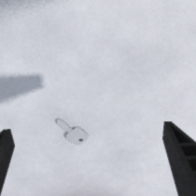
In the real scene, the key seen at (x=74, y=133) and the spot at pixel (x=142, y=176) are separated by 10.2 centimeters, point to point.
From the camera's viewpoint, the farther of the spot at pixel (x=122, y=2) and the spot at pixel (x=31, y=137) is the spot at pixel (x=31, y=137).
From the lens, the key seen at (x=74, y=133) is about 28.5 centimeters away.
The distance from the camera to the spot at pixel (x=68, y=6) comes out to 22.4 centimeters.
The camera depth at the spot at pixel (x=142, y=176) is 32.3 centimeters.
The estimated distance from the spot at pixel (x=68, y=6) to the spot at pixel (x=122, y=2) is 4.2 centimeters.
